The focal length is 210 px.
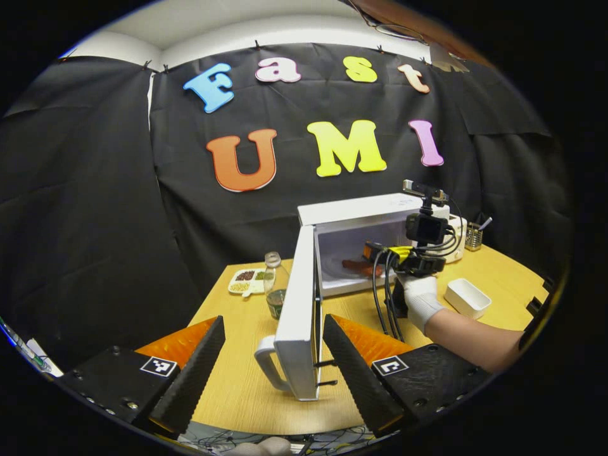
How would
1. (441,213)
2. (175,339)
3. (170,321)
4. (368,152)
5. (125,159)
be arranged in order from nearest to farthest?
(175,339)
(441,213)
(125,159)
(170,321)
(368,152)

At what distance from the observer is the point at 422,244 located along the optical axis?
30.4cm

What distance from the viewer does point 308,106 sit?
0.742 m

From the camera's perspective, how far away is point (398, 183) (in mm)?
865

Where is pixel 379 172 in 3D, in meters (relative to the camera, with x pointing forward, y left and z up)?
(0.850, -0.348, 0.284)

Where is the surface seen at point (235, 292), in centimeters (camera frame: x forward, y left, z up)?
(53.7, 19.4, -21.6)

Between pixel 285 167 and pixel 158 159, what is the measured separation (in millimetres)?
547

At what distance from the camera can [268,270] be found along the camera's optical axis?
1.146ft

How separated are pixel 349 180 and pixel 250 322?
0.723 metres

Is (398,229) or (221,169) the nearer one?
(398,229)

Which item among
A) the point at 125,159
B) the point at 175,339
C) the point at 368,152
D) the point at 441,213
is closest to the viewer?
the point at 175,339

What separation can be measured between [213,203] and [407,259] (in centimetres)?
72.5

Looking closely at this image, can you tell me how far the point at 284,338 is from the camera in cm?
12.8

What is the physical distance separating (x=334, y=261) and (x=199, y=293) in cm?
64.3

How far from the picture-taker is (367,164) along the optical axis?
83.8cm

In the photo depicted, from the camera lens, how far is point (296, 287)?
0.200 metres

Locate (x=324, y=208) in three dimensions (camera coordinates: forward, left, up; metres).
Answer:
(0.583, -0.061, 0.066)

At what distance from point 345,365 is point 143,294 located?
0.789 m

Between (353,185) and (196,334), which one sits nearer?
(196,334)

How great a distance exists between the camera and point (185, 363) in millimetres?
65

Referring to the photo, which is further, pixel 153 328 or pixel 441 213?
pixel 153 328

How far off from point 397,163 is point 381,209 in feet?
1.758

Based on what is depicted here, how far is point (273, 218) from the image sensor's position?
81.6cm
